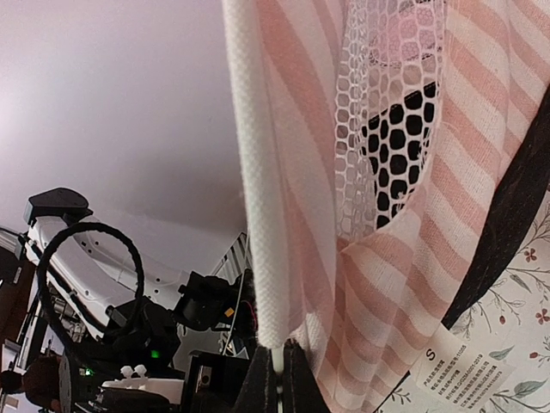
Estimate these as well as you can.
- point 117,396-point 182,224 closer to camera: Point 117,396
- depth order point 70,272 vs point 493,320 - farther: Point 70,272
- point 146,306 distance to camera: 282 mm
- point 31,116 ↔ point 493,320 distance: 792 mm
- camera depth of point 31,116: 431 mm
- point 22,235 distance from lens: 304 mm
